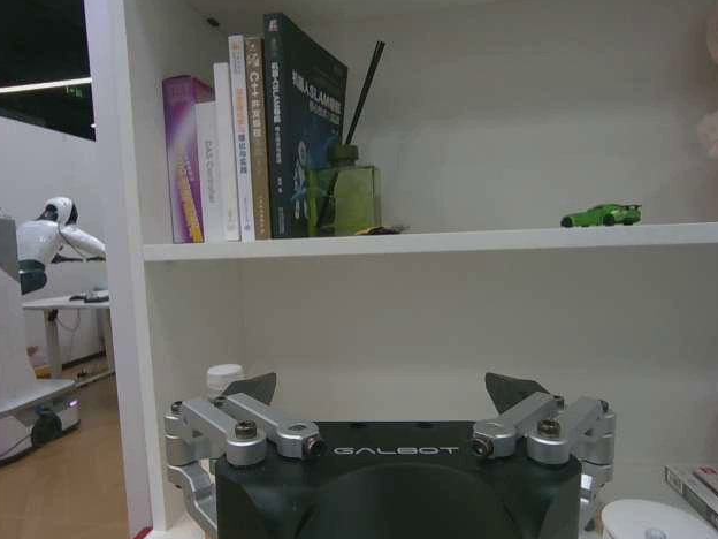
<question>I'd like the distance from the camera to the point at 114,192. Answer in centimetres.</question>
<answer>78.6 cm.</answer>
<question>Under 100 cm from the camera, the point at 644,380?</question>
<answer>Yes.</answer>
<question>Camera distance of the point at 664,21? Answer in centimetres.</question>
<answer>59.8 cm.</answer>
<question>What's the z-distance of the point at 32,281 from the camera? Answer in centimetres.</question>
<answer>252.0 cm, roughly.</answer>
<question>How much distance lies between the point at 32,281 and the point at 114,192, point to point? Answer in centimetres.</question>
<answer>roughly 224.4 cm</answer>
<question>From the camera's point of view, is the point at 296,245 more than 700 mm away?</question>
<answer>No.</answer>
